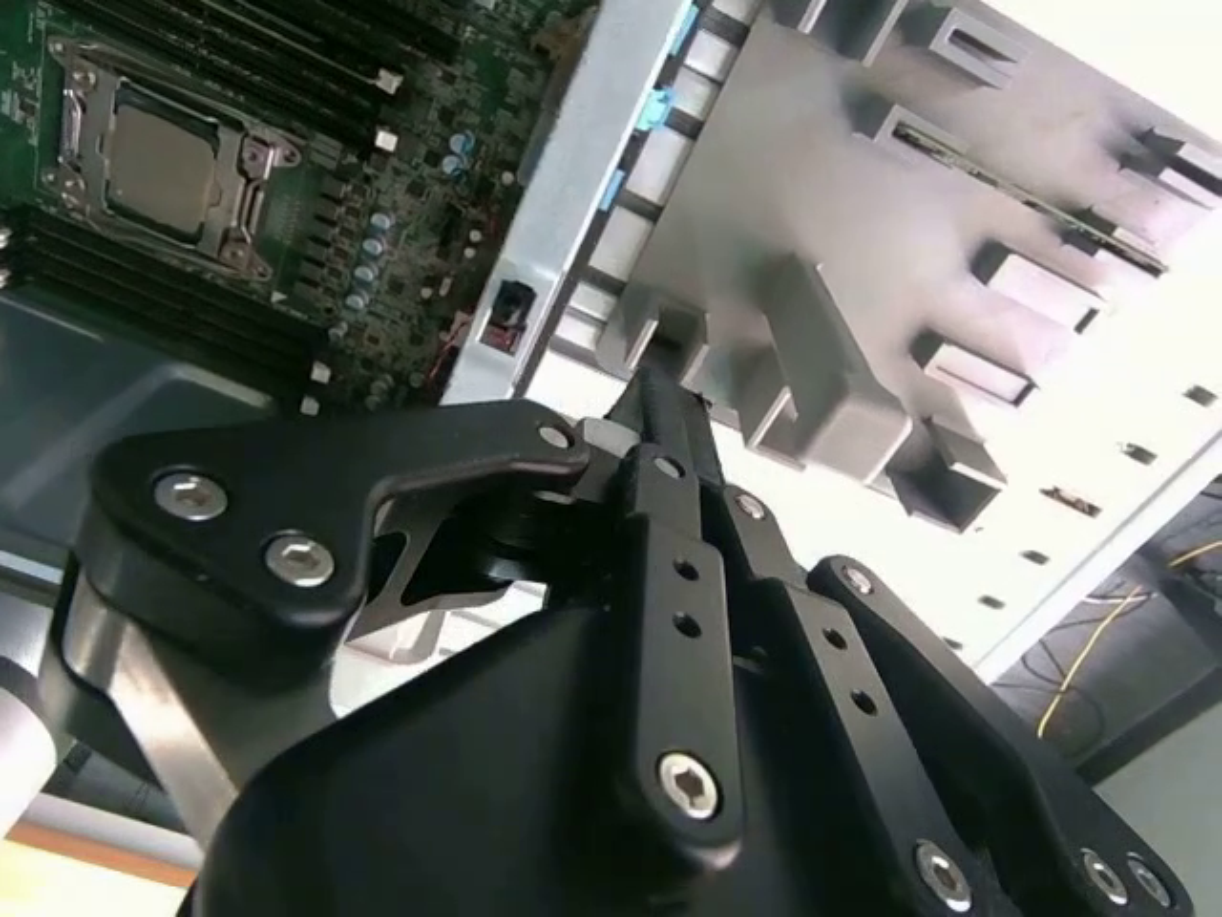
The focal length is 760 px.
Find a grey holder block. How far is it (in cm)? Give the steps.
Location: (951, 488)
Endpoints: (922, 517), (975, 440)
Apparent span = √((975 - 922)² + (517 - 440)²) = 93 px
True span ≈ 4.7 cm
Depth = focal length × true span / apparent span = 760 × 4.7 / 93 = 38.4 cm
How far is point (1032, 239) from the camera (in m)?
0.336
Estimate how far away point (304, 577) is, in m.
0.072
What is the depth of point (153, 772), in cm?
8.0
